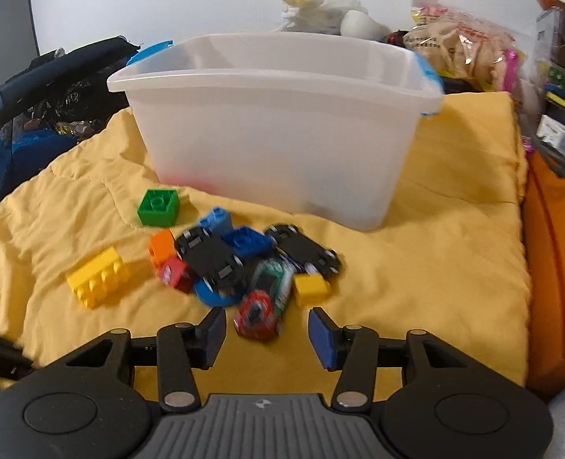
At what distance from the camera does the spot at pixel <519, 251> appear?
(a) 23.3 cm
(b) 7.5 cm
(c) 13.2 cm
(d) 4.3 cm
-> (a)
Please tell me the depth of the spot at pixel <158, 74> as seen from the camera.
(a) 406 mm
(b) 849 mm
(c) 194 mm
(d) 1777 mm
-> (c)
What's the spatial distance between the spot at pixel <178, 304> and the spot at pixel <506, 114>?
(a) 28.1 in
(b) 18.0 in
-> (b)
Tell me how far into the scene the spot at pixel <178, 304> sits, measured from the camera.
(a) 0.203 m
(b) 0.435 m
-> (a)
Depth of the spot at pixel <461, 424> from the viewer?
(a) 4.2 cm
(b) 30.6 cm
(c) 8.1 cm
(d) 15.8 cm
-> (a)
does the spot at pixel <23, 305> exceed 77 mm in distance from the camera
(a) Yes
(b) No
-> (a)
